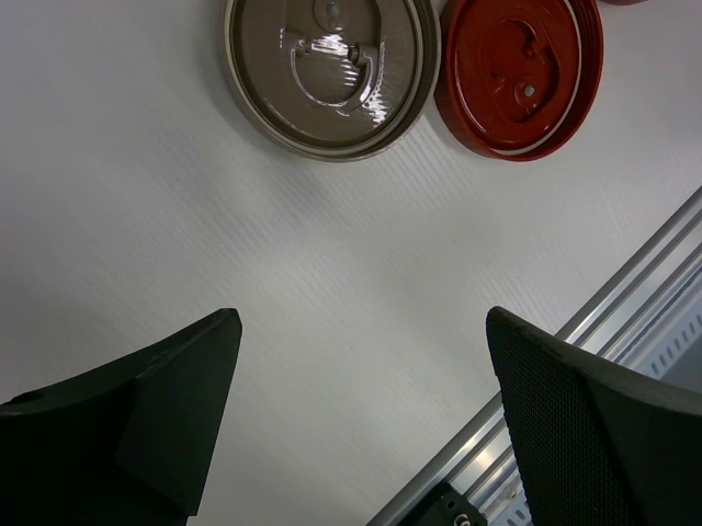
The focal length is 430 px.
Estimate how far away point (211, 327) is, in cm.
12.3
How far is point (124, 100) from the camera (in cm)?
20.0
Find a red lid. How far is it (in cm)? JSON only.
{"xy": [522, 59], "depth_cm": 26.7}
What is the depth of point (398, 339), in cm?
29.1
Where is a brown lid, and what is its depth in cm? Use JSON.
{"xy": [335, 76], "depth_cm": 22.8}
